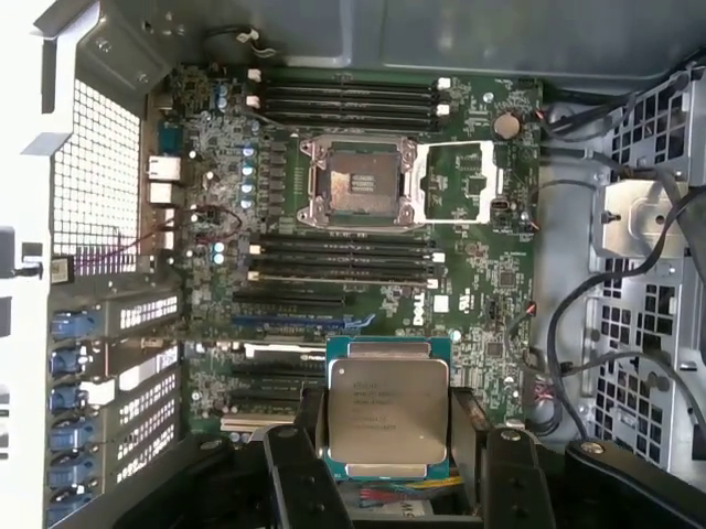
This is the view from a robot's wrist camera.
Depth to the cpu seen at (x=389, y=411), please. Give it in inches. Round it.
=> Close to 6 in.
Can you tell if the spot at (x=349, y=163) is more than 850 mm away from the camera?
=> nope
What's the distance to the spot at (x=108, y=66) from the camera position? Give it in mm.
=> I'd estimate 255 mm.
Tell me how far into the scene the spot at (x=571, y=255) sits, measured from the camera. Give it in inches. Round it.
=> 15 in, roughly.
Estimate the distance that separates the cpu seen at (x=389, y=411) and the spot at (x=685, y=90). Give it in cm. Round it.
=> Just about 29 cm.
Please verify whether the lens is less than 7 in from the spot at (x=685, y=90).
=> nope
